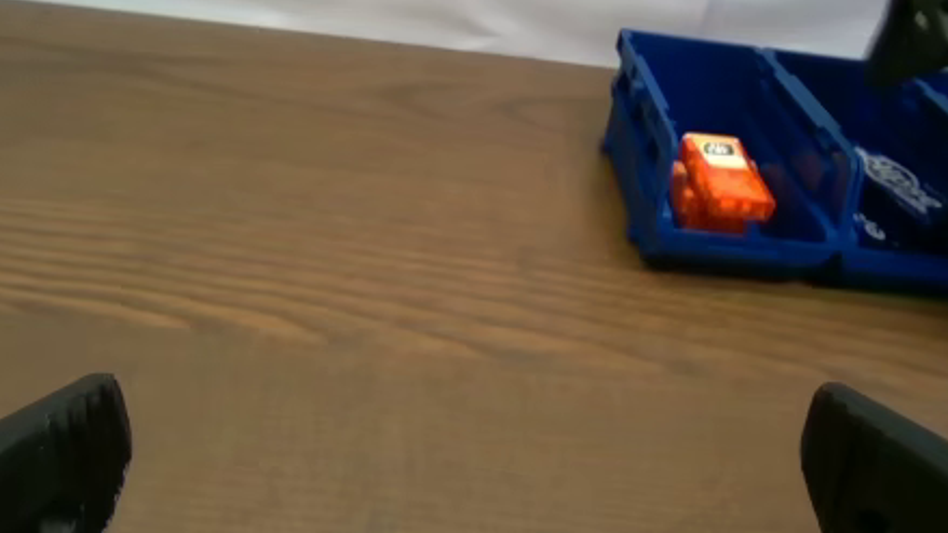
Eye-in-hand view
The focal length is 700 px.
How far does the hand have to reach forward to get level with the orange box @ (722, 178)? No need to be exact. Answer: 29 cm
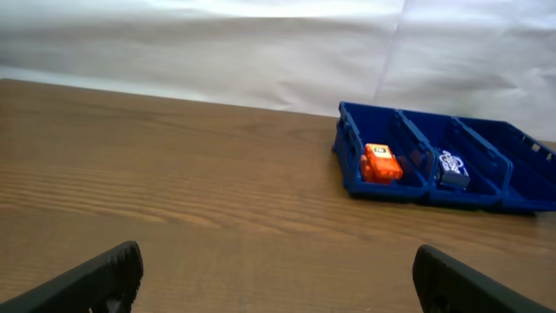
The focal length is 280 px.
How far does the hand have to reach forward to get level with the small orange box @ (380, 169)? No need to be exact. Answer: 27 cm
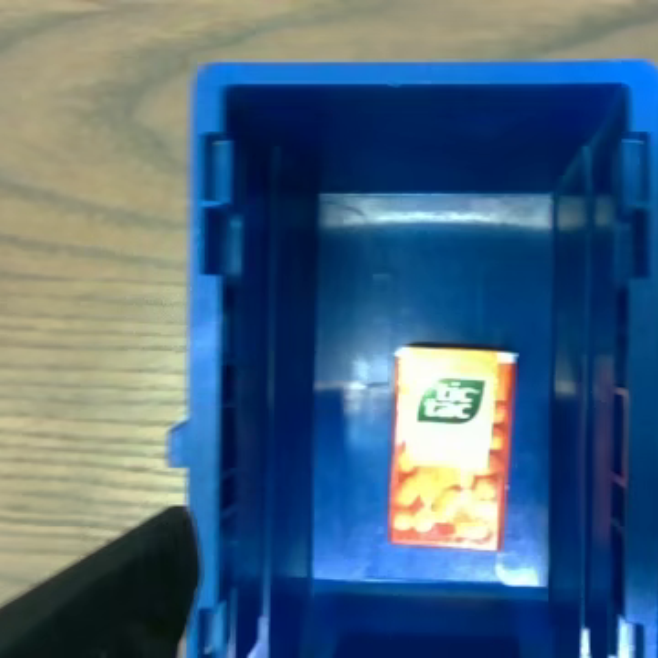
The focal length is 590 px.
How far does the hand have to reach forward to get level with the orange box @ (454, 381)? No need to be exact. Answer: 7 cm
